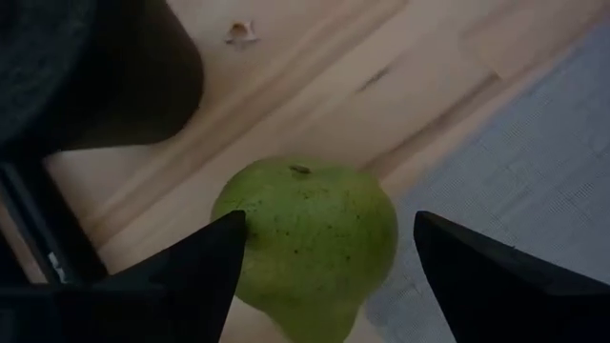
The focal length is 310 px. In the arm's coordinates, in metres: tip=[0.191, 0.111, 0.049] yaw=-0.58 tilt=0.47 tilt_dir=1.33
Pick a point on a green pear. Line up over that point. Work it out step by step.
Green pear: at (310, 233)
Spot straight below the gripper: (335, 227)
Error right in the image ≈ -0.008 m
Error up in the image ≈ -0.002 m
Image right, in the arm's axes = (cos(yaw), sin(yaw)) = (cos(-0.58), sin(-0.58)) = (0.836, -0.548)
Image up, in the arm's axes = (-sin(yaw), cos(yaw)) = (0.548, 0.836)
Move = error right · image right + error up · image up = -0.008 · (0.836, -0.548) + (-0.002) · (0.548, 0.836) = (-0.008, 0.003) m
New position = tip + move = (0.191, 0.111) + (-0.008, 0.003) = (0.183, 0.114) m
Length of the move = √((-0.008)² + 0.003²) = 0.009 m
Already lined up (within 0.02 m)? 0.009 < 0.02, so yes
